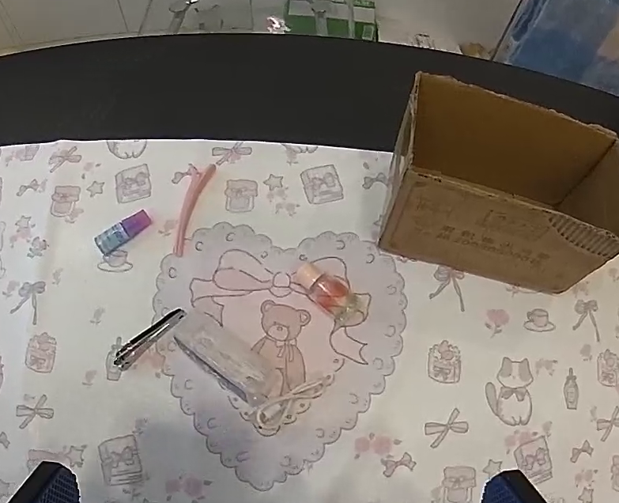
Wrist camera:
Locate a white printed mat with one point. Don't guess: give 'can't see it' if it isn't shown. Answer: (24, 274)
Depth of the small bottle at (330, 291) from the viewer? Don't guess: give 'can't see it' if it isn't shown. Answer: roughly 43.0 cm
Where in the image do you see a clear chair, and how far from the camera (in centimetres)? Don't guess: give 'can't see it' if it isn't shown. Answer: can't see it
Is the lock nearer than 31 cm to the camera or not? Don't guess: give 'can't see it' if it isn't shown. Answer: can't see it
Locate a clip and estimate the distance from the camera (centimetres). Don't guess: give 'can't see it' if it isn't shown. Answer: (151, 338), 41.7 cm
